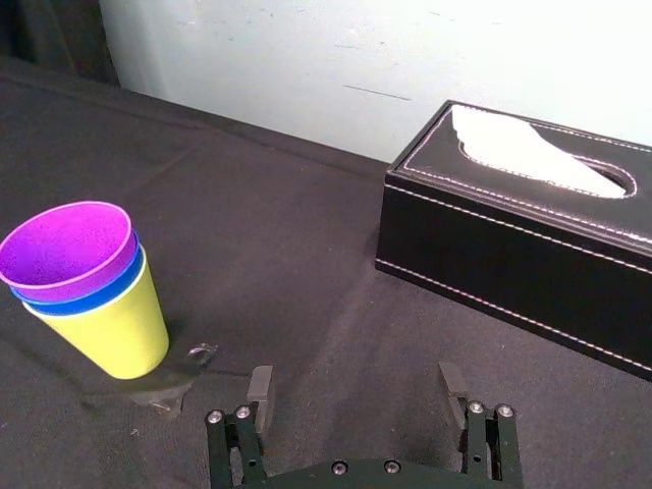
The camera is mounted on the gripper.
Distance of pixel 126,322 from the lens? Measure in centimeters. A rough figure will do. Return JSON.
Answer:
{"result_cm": 22}
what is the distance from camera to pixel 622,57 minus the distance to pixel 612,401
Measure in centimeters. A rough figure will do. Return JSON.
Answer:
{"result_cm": 23}
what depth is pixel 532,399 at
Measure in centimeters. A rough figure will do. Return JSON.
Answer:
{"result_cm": 25}
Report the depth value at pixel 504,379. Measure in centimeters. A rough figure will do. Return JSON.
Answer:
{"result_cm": 26}
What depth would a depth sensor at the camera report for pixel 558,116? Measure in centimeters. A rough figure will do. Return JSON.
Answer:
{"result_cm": 55}
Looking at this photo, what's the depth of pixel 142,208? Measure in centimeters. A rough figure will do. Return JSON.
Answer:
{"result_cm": 39}
